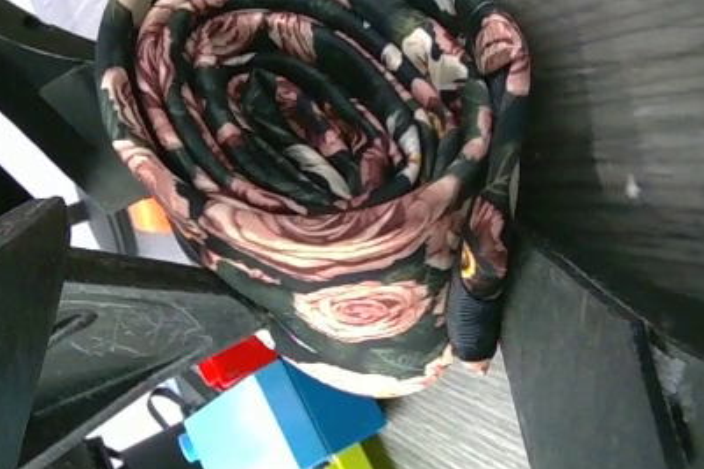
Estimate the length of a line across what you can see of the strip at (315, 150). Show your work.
Real size ≈ 7.2 cm
Edge pixels: (105, 127), (517, 172)
Apparent size = sqrt((517 - 105)^2 + (172 - 127)^2) = 414 px
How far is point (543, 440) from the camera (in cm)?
11.8
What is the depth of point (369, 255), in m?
0.120
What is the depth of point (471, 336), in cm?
13.1
